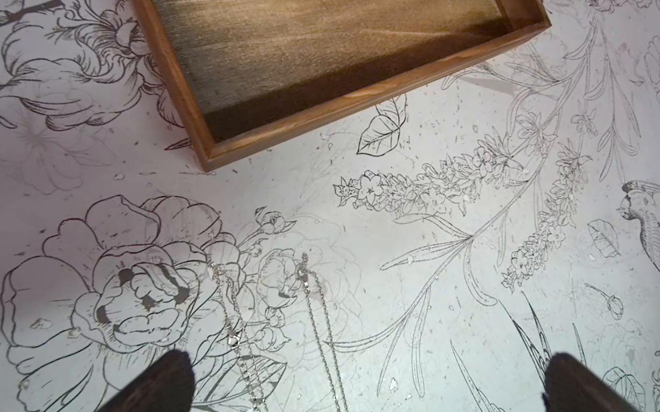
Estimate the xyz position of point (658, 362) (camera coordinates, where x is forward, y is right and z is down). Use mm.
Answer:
(333, 319, 142)

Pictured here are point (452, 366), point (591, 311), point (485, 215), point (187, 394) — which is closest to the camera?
point (187, 394)

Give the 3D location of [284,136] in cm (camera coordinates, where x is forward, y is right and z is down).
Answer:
(21.8, -2.6, -4.0)

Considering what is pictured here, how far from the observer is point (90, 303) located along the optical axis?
0.200 m

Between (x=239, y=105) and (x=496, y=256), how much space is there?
0.722ft

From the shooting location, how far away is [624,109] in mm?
364

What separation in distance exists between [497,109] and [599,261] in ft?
0.554

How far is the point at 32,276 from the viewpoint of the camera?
19.3cm

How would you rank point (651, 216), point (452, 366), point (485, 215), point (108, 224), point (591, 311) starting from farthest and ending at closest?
1. point (651, 216)
2. point (591, 311)
3. point (485, 215)
4. point (452, 366)
5. point (108, 224)

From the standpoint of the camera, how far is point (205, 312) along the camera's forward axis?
215 millimetres

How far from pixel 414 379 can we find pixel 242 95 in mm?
207

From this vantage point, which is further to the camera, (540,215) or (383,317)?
(540,215)

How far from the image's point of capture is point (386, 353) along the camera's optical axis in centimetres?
24.6

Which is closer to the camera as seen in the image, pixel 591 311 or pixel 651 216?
pixel 591 311

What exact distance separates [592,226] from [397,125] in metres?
0.221

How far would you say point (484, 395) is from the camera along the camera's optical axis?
0.267m

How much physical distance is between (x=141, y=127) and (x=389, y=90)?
0.146 metres

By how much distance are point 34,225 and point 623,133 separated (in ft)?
1.636

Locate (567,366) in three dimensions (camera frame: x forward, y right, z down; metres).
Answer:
(0.089, 0.060, 0.038)

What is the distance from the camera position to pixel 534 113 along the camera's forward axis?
12.48 inches

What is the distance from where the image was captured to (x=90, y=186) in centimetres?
20.4

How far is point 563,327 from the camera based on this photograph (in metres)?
0.298

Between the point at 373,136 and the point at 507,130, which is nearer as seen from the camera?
the point at 373,136
